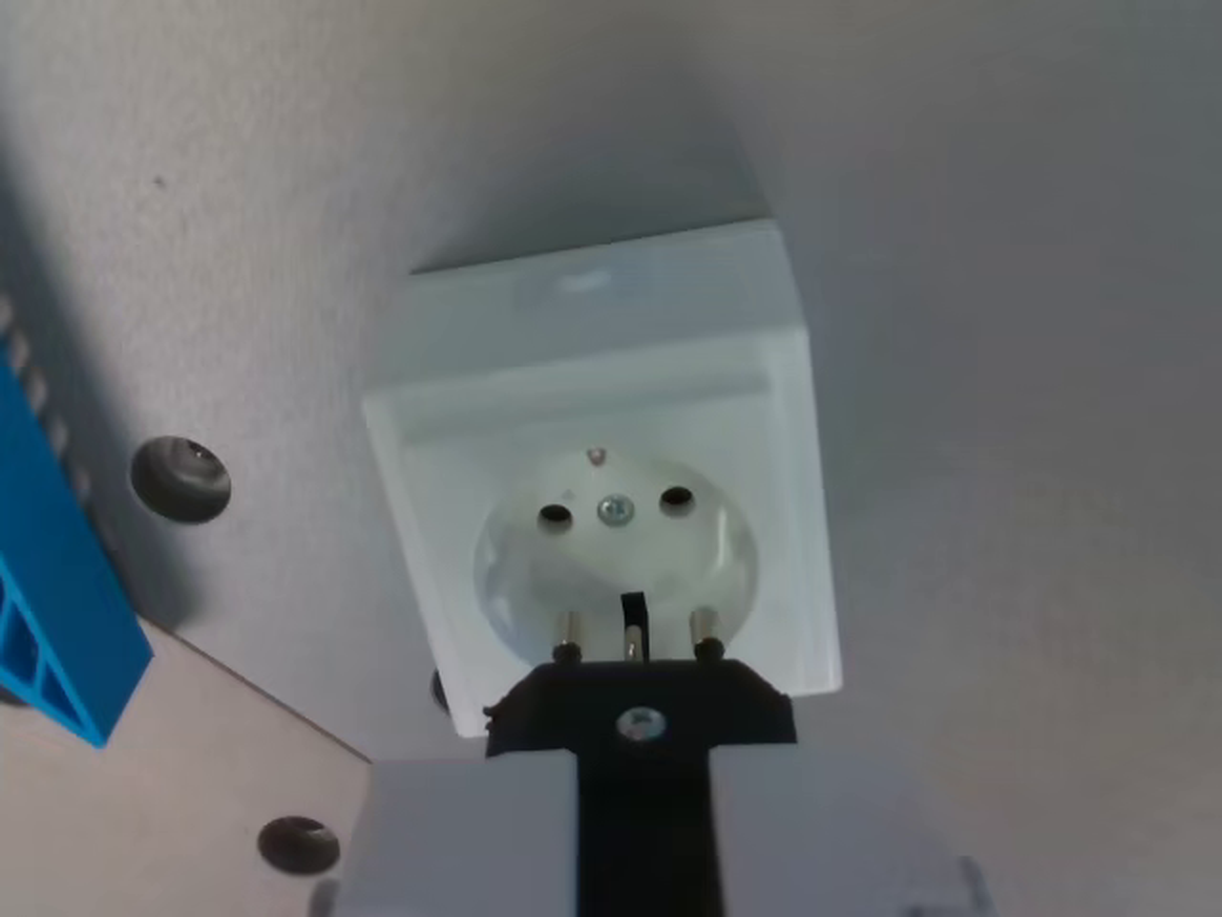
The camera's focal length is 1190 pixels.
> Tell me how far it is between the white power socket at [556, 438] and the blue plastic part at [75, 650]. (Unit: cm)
10 cm
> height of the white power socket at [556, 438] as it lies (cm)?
5 cm
